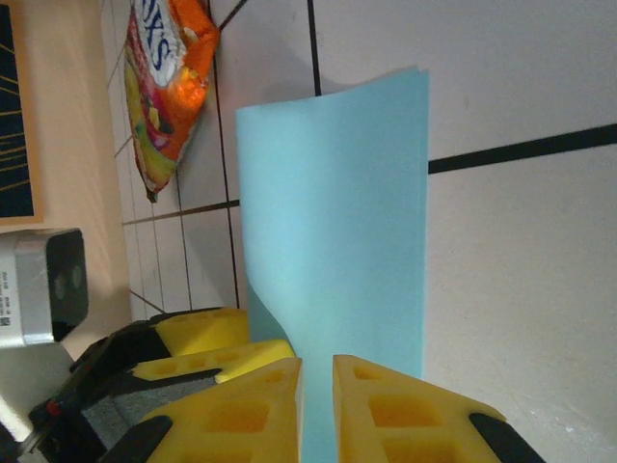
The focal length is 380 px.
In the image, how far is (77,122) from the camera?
59.2 cm

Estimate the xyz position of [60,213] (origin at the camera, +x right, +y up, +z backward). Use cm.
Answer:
(-38.2, 3.4, -58.1)

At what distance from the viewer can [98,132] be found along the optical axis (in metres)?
0.607

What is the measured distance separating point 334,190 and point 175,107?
0.137 m

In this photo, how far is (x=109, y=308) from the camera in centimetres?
61.7

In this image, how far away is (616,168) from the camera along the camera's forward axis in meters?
0.075

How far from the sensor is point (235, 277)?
236 millimetres

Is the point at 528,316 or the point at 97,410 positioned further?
the point at 97,410

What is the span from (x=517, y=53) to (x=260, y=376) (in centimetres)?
9.3

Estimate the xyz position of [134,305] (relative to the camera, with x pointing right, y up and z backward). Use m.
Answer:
(-0.251, -0.101, -0.547)

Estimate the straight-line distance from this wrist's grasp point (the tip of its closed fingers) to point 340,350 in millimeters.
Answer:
64

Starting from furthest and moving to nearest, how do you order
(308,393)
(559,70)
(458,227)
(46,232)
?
(308,393)
(46,232)
(458,227)
(559,70)

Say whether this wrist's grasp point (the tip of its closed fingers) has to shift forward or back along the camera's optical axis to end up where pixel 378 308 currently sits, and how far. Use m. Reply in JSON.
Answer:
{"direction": "forward", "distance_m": 0.041}

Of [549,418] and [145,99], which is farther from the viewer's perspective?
[145,99]

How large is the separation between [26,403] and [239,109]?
6.25 inches

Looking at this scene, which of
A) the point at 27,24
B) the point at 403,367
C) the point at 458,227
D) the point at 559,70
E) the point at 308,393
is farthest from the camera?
the point at 27,24

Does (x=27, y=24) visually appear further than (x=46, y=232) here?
Yes

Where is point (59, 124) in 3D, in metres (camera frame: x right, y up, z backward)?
(-0.383, 0.170, -0.580)

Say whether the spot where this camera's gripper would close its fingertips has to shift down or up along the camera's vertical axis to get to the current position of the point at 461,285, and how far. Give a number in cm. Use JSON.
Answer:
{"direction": "up", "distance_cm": 2.0}

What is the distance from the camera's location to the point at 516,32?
8.7 cm

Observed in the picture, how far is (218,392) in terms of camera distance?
0.237ft

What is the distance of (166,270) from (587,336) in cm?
35.6

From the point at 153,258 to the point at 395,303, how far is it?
352mm

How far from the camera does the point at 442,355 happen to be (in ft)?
0.372

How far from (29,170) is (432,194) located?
642 mm

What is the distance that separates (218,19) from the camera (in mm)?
218

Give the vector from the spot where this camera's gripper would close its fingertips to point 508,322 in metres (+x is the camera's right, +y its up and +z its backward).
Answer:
(0.049, 0.012, -0.003)
